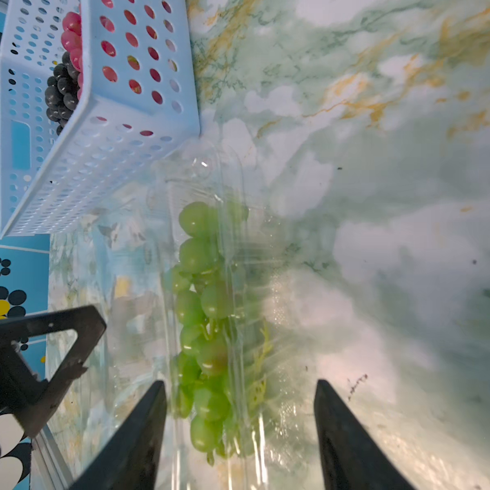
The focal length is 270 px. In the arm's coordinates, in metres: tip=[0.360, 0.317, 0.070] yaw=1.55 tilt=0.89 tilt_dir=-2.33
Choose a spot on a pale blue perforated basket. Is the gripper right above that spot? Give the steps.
Pale blue perforated basket: at (126, 128)
Going straight down, the gripper lands at: (313, 356)
Offset right in the image ~ -0.100 m
Offset up in the image ~ 0.124 m
Image right, in the arm's axes = (cos(yaw), sin(yaw)) = (cos(1.55), sin(1.55)) = (0.021, 1.000)
Image up, in the arm's axes = (-sin(yaw), cos(yaw)) = (-1.000, 0.021)
Move = offset right * image right + offset up * image up = -0.100 * (0.021, 1.000) + 0.124 * (-1.000, 0.021) = (-0.126, -0.097) m
New position = tip + move = (0.360, 0.317) + (-0.126, -0.097) = (0.234, 0.220) m
Distance to move = sqrt((-0.126)**2 + (-0.097)**2) = 0.159 m
Lined up (within 0.02 m)? 0.159 >= 0.02, so no
